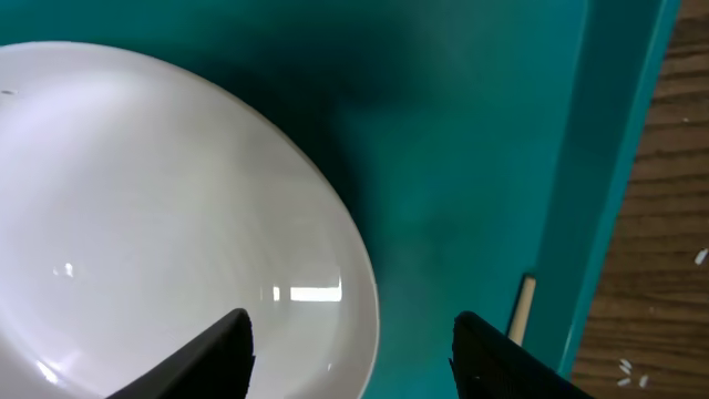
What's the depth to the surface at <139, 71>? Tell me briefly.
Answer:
Somewhere near 11.0 cm.
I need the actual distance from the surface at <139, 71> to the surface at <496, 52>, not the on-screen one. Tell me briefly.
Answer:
Around 11.3 cm.
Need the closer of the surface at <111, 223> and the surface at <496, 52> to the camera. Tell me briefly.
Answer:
Should be the surface at <496, 52>.
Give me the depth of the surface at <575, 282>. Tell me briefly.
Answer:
About 13.0 cm.
